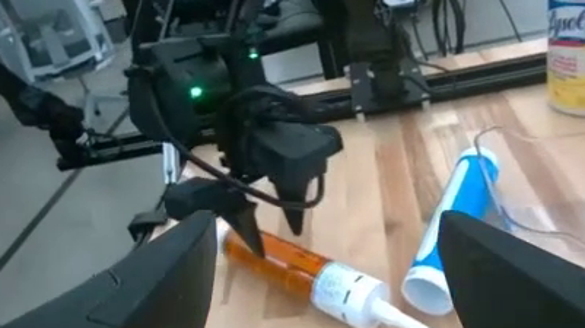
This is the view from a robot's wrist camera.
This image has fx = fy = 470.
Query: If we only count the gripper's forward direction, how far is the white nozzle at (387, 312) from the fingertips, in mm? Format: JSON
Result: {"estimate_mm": 244}
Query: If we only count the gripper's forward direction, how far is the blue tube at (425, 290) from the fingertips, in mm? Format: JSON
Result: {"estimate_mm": 259}
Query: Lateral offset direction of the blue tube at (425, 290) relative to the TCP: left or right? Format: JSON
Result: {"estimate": "right"}
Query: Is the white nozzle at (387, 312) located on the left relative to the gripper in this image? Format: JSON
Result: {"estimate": false}
